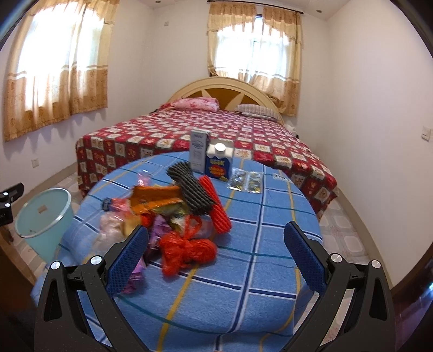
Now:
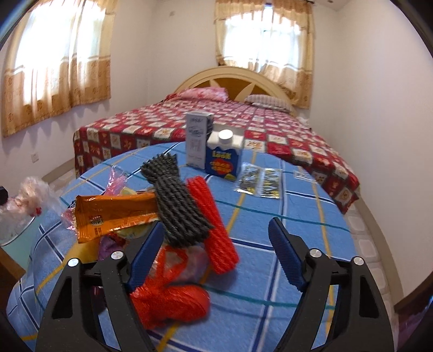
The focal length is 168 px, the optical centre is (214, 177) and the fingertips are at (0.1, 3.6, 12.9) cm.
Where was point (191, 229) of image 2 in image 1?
[205, 202]
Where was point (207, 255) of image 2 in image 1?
[212, 222]
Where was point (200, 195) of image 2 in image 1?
[207, 186]
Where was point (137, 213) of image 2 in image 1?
[168, 197]
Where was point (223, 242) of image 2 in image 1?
[223, 214]
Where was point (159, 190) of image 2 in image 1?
[183, 182]
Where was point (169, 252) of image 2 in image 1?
[191, 218]
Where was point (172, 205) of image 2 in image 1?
[193, 190]
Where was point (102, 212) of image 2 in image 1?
[146, 197]
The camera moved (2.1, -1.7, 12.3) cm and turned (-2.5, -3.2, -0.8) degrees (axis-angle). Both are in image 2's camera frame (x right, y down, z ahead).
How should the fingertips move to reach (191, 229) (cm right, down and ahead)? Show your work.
Same point in image 1: (205, 202)
Lens distortion: small
Without the rotation = (205, 202) rotated by (2.5, 3.2, 0.8) degrees = (214, 194)
Shift in y = 194 - 229 = -35 px
Pixels from centre = 194 - 177 = 17 px
Depth = (focal length * move down - pixels from centre * move ahead) / shift = (168 * (-1.7) - 17 * 12.3) / (-35) = (-285.6 - 209.1) / (-35) = -494.7 / (-35) = 14.1 cm
Right of the camera ~ -2.0 cm
Down from the camera ~ 4.5 cm
From the fingertips = (right, down, depth) - fingertips = (-2.0, 4.5, 14.1) - (0.1, 3.6, 12.9) = (-2.1, 0.9, 1.2) cm
Is that point where the fingertips would close? maybe
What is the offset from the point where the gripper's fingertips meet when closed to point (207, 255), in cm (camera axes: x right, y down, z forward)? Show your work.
Same point in image 1: (212, 222)
Lens distortion: too large to triangulate
Estimated depth ~ 16.5 cm
Right of the camera ~ -0.7 cm
Down from the camera ~ 8.2 cm
From the fingertips = (right, down, depth) - fingertips = (-0.7, 8.2, 16.5) - (0.1, 3.6, 12.9) = (-0.8, 4.6, 3.6) cm
Is that point where the fingertips would close? no
